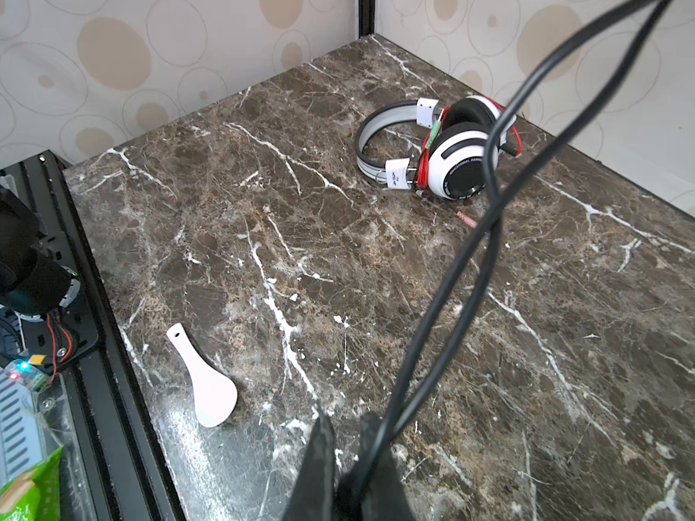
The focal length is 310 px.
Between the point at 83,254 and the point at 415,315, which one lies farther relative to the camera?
the point at 83,254

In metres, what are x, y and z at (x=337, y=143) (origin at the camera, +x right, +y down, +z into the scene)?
(-0.017, -0.193, 0.538)

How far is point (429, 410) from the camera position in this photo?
0.32 metres

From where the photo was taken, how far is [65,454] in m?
0.31

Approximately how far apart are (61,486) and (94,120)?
55.1cm

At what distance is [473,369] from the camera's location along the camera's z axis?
0.34 meters

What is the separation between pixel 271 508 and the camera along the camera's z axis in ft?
0.94

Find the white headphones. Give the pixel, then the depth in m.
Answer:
[457,159], 0.393 m

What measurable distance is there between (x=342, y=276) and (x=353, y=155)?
222 mm

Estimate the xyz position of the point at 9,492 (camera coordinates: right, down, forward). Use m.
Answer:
(-0.293, 0.188, 0.272)

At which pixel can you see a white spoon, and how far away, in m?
[206,383], 0.335 m

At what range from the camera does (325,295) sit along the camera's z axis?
392 millimetres

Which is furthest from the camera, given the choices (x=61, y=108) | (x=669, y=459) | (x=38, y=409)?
(x=61, y=108)

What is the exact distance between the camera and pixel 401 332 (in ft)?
1.20

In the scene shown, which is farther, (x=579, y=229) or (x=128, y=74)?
(x=128, y=74)

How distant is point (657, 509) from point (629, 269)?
0.25 metres

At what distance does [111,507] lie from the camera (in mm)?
291

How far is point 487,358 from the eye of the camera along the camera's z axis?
1.141 feet

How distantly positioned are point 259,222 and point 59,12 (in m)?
0.42
